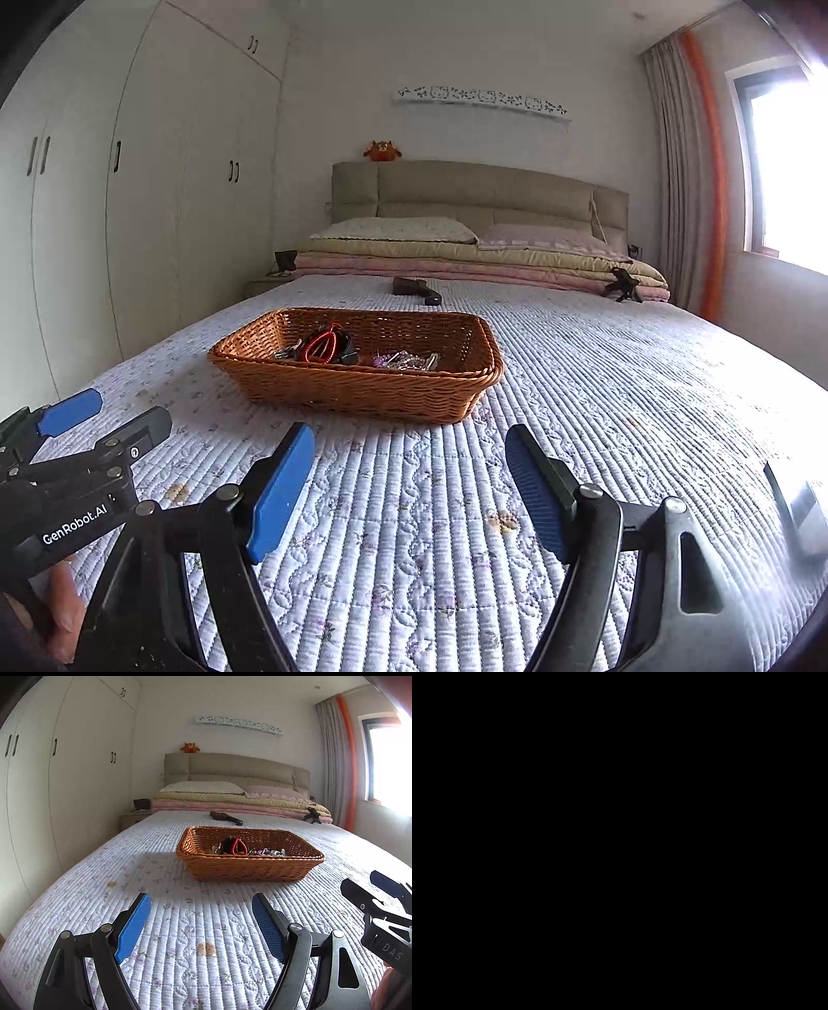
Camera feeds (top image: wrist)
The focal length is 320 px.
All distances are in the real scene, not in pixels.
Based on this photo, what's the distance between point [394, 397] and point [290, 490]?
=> 0.6 feet
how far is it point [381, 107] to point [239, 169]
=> 3.2 feet
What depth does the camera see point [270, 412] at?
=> 1.0 feet
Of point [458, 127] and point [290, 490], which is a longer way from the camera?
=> point [458, 127]
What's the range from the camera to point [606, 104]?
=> 4.7 feet
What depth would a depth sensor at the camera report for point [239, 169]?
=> 4.8 feet
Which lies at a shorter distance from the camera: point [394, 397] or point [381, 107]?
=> point [394, 397]
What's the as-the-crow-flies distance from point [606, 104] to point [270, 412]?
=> 8.5 feet
